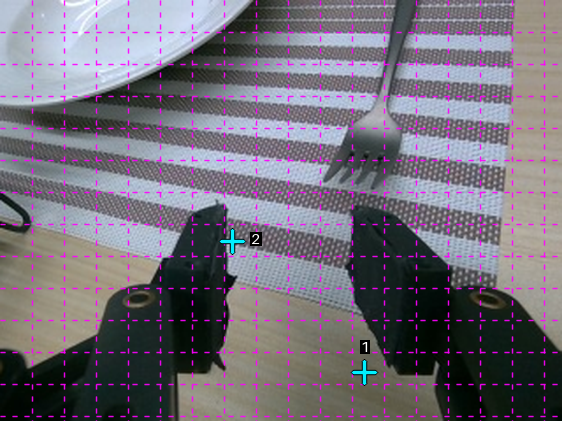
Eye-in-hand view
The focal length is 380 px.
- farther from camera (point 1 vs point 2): Point 2.
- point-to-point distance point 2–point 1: 69 mm.
